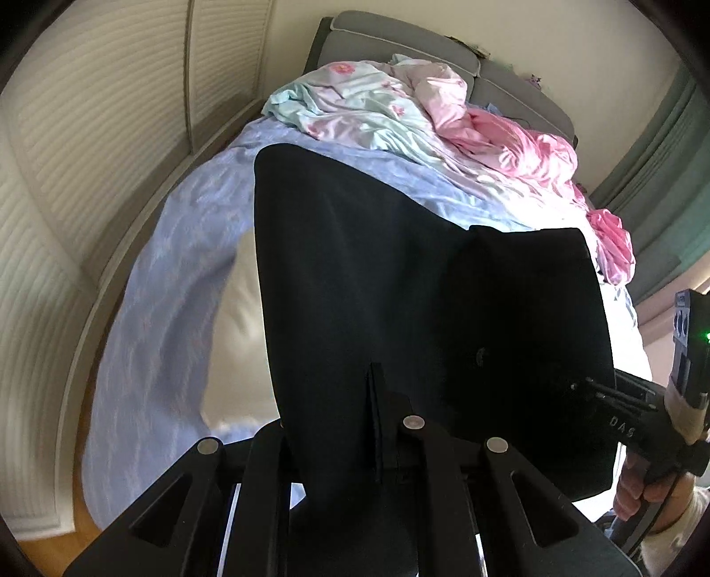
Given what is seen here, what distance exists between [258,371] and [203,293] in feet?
0.48

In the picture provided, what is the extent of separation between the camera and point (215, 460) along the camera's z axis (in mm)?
60

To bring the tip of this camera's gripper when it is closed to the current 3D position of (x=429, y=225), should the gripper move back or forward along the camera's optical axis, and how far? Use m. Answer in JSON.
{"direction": "forward", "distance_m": 0.062}

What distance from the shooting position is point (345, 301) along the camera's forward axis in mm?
119

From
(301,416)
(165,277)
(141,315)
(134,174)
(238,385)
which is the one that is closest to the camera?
(301,416)

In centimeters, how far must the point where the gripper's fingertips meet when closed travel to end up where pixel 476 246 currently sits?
15.2

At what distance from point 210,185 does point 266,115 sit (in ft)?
1.30

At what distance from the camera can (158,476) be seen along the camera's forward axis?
0.731 feet

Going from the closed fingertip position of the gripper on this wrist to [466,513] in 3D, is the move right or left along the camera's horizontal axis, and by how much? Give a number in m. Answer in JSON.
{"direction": "right", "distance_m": 0.025}

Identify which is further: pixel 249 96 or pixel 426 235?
pixel 249 96

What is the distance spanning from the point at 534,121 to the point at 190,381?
209.9cm

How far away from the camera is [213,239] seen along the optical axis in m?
0.38

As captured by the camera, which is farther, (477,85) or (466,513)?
(477,85)

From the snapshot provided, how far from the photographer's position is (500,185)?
608 mm

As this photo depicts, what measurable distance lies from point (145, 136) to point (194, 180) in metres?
0.71

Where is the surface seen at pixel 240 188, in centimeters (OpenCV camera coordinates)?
(-20.4, -20.8, 44.1)

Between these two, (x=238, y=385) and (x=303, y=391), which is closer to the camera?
(x=303, y=391)

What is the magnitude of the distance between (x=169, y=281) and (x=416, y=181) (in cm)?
53.9

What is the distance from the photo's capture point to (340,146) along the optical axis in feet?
1.96

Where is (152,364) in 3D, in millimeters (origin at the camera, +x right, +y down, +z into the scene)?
(-261, 82, 280)

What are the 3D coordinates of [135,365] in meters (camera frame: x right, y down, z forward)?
(-0.290, 0.085, 0.273)

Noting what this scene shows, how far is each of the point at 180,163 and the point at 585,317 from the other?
154.7 cm

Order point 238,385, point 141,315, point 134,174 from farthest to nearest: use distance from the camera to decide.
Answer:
point 134,174, point 141,315, point 238,385

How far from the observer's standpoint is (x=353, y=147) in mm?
603

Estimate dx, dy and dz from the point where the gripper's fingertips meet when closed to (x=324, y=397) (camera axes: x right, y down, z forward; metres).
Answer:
(-0.010, -0.001, -0.038)

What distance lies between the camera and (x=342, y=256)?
0.13 m

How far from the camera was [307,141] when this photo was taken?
59.0 cm
